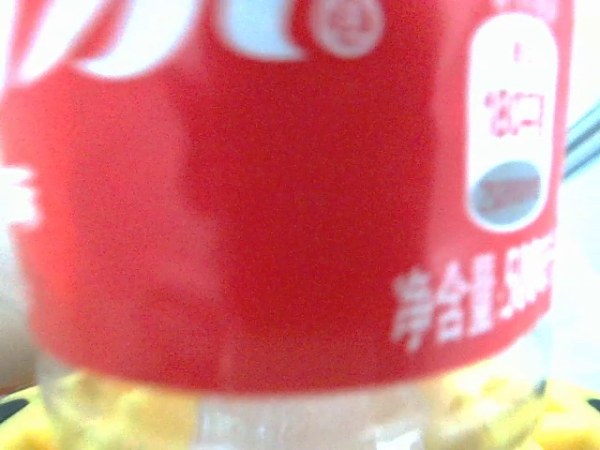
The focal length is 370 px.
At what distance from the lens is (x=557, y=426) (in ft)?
0.187

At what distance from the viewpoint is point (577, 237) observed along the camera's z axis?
37.8 centimetres

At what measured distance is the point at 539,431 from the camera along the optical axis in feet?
0.189

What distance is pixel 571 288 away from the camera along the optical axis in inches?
15.07

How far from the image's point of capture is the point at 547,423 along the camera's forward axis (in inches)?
2.25
